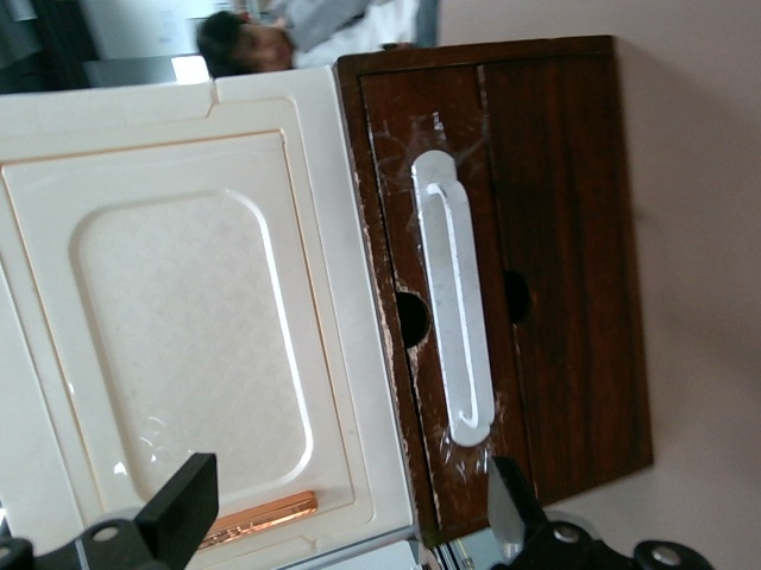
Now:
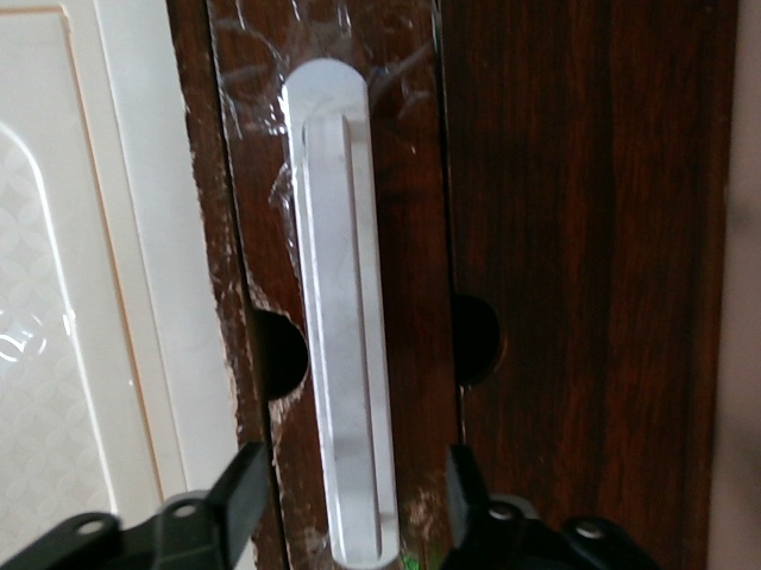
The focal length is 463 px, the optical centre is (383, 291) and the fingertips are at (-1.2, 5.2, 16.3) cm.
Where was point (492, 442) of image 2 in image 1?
[533, 354]
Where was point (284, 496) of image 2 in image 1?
[421, 407]
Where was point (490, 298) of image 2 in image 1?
[523, 272]
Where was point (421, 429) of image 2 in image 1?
[496, 351]
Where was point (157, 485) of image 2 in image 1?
[336, 416]
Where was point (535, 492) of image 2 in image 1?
[558, 381]
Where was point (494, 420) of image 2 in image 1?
[533, 342]
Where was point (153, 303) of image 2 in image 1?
[333, 298]
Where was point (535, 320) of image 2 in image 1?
[548, 281]
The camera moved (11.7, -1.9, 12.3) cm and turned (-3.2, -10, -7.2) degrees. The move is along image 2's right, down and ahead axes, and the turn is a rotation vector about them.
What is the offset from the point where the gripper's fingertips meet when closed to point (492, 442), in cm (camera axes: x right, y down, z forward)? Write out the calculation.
Match in image 1: (533, 354)
Lens distortion: small
With the camera's turn undone = (533, 354) rotated by (3.2, 10, 7.2) degrees = (619, 356)
Parallax in x = 619 − 492 = 127 px
Pixels from centre = 619 − 383 = 236 px
Depth = (focal length × move right − pixels from centre × move ahead) ÷ parallax = (463 × 11.7 − 236 × 12.3) ÷ 127 = (5417.1 − 2902.8) ÷ 127 = 2514.3 ÷ 127 = 19.8 cm
Right of the camera = (x − centre x) × depth ÷ focal length = (492 − 383) × 19.8 ÷ 463 = 4.7 cm
Down from the camera = (y − centre y) × depth ÷ focal length = (442 − 291) × 19.8 ÷ 463 = 6.5 cm
Offset = (right, down, depth) − fingertips = (4.7, 6.5, 19.8) − (-1.2, 5.2, 16.3) = (5.9, 1.3, 3.5) cm
Between the fingers? no
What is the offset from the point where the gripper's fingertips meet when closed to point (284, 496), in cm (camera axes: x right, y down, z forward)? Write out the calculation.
Match in image 1: (421, 407)
Lens distortion: small
With the camera's turn undone = (421, 407) rotated by (3.2, 10, 7.2) degrees = (489, 392)
Parallax in x = 489 − 284 = 205 px
Pixels from centre = 489 − 383 = 106 px
Depth = (focal length × move right − pixels from centre × move ahead) ÷ parallax = (463 × 11.7 − 106 × 12.3) ÷ 205 = (5417.1 − 1303.8) ÷ 205 = 4113.3 ÷ 205 = 20.1 cm
Right of the camera = (x − centre x) × depth ÷ focal length = (284 − 383) × 20.1 ÷ 463 = -4.3 cm
Down from the camera = (y − centre y) × depth ÷ focal length = (496 − 291) × 20.1 ÷ 463 = 8.9 cm
Offset = (right, down, depth) − fingertips = (-4.3, 8.9, 20.1) − (-1.2, 5.2, 16.3) = (-3.1, 3.7, 3.8) cm
Between the fingers? no
